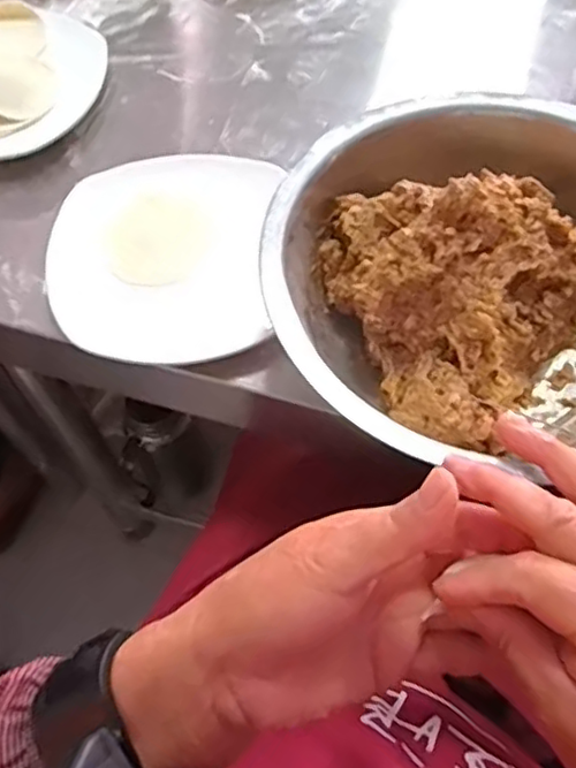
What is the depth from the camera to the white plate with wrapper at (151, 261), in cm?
50.6
